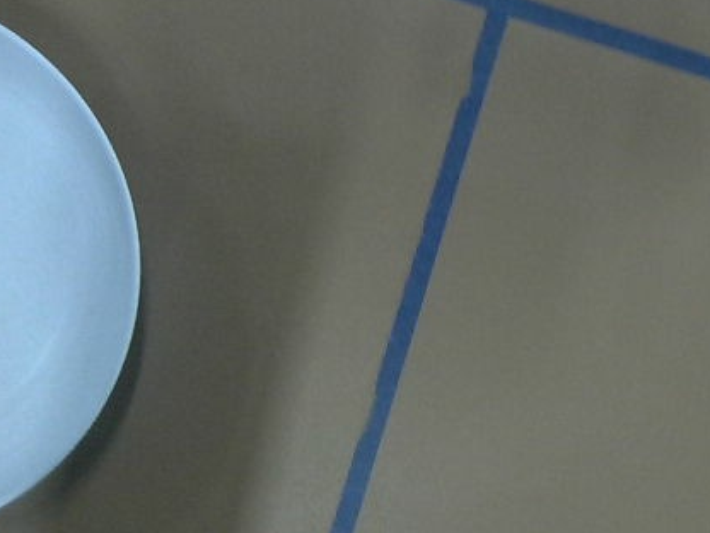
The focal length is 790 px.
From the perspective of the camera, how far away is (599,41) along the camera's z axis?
347mm

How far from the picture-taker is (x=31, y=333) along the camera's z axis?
363 mm

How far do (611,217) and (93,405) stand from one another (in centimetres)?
24.0

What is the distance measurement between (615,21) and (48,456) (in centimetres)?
31.1

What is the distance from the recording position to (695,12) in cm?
34.4

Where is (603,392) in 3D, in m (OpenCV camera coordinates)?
(0.114, 0.058, 0.356)

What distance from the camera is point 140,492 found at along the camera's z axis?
369 mm

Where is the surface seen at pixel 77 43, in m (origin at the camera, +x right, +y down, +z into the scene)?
(-0.123, -0.099, 0.359)

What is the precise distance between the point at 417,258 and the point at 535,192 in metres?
0.062

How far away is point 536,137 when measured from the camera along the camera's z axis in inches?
13.81

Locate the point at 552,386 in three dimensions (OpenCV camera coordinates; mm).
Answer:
(90, 55, 357)

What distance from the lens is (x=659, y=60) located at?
0.346 meters

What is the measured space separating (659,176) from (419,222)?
112 mm

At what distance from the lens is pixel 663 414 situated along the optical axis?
356 mm

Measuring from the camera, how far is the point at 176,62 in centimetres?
35.7

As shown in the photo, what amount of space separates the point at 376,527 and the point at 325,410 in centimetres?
5.8

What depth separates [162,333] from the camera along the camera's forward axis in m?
0.365

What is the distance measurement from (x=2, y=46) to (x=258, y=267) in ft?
0.456
